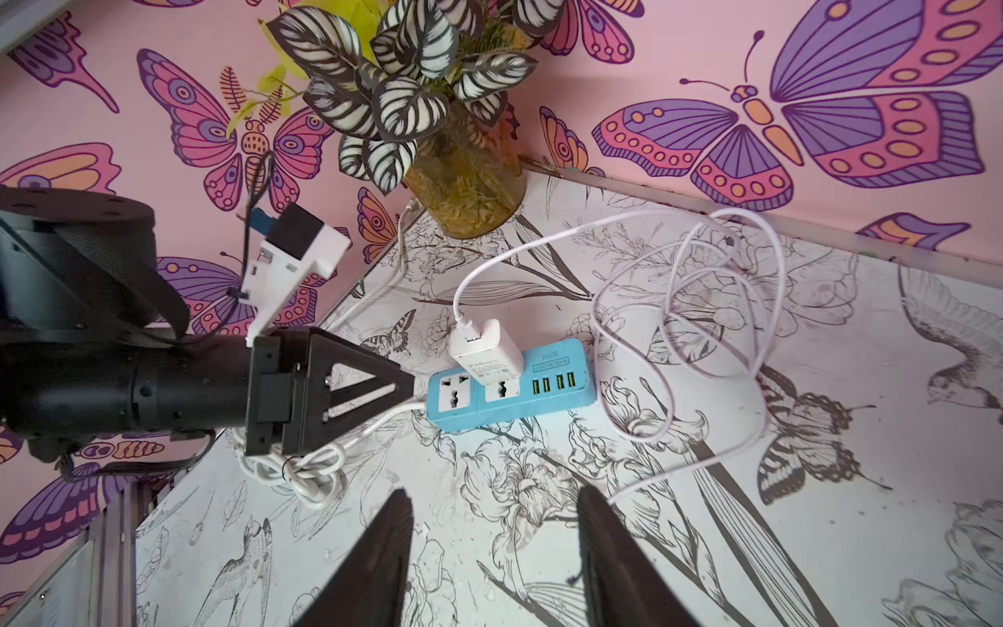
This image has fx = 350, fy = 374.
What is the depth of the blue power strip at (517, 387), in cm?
32.7
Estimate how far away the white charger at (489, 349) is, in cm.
29.9
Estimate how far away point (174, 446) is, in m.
0.55
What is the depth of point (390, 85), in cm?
26.0
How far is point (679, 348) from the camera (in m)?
0.31
